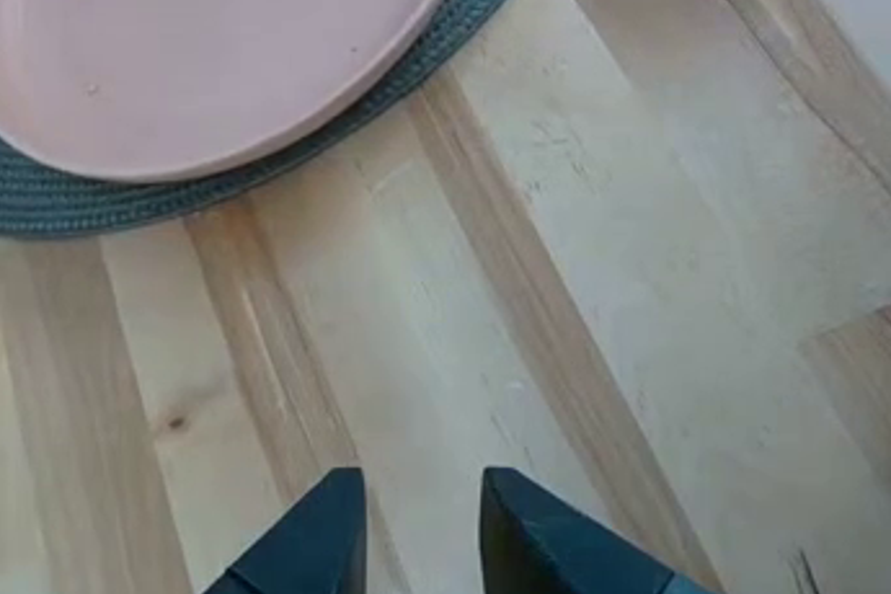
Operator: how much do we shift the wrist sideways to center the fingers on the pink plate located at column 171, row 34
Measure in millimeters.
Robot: left 78
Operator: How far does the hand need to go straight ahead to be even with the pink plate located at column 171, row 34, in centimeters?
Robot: 21.8
